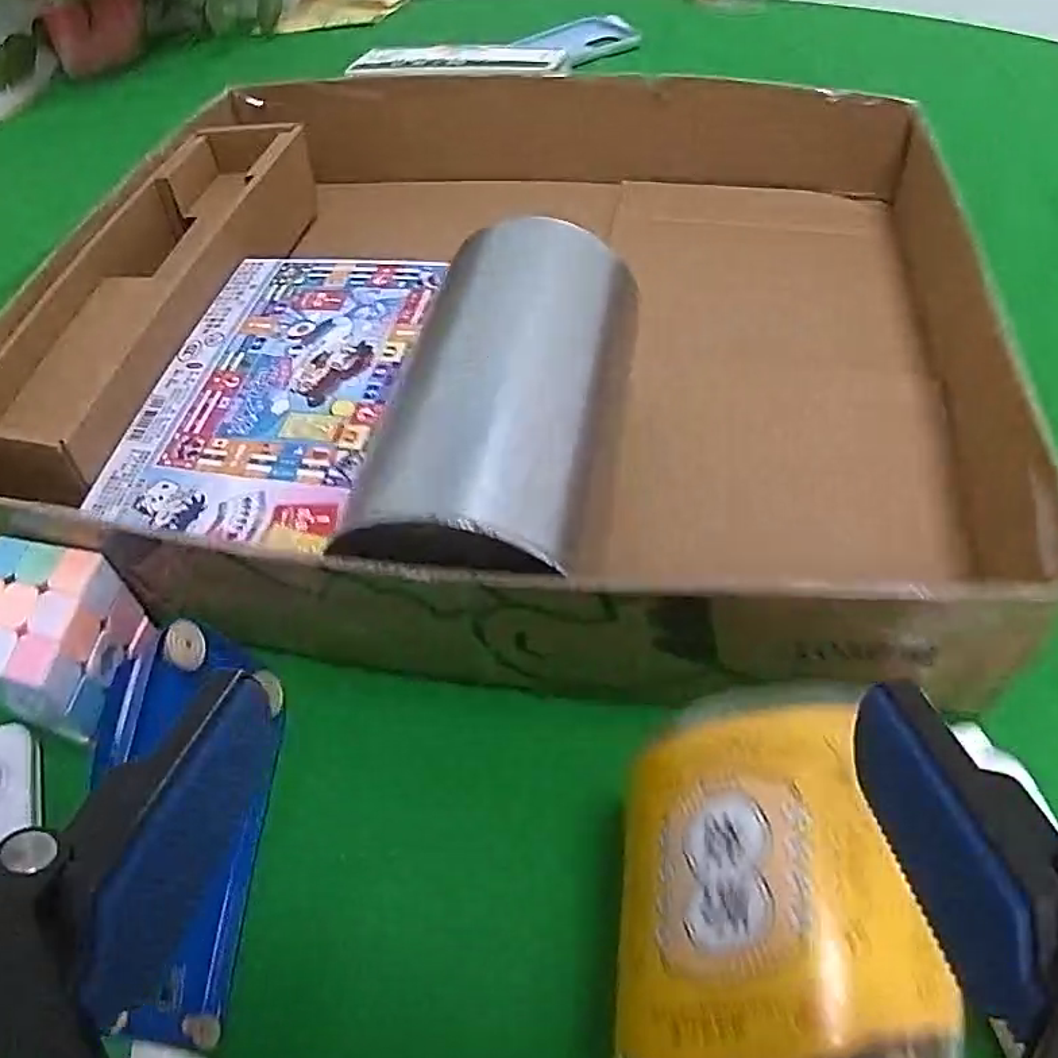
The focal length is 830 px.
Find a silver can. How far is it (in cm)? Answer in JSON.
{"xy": [489, 450], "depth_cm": 23.9}
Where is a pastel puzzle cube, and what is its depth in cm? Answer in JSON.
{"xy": [47, 621], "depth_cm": 23.6}
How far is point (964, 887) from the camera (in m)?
0.07
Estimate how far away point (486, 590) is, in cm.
22.7
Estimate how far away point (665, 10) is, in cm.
81.4
